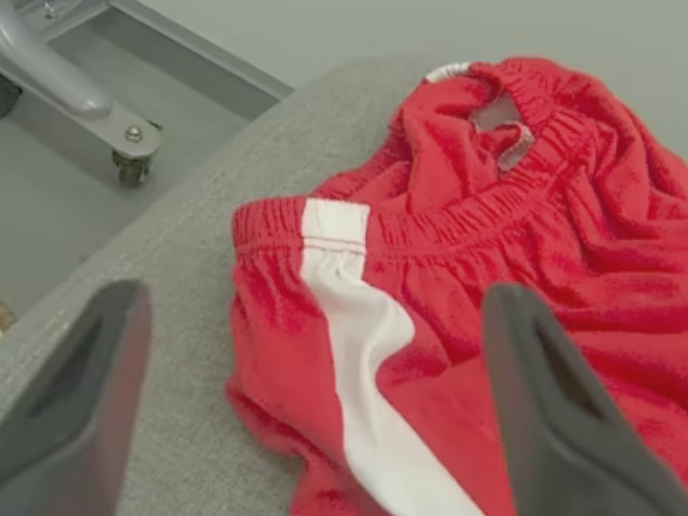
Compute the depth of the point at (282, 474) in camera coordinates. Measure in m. 0.240 m, roughly.
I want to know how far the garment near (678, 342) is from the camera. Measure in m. 0.244 m.
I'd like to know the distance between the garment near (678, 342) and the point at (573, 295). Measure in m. My estimate is 0.043 m.
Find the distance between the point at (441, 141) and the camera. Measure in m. About 0.316 m from the camera.
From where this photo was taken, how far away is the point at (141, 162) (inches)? Around 28.5 in.
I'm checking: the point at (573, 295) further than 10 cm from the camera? Yes.
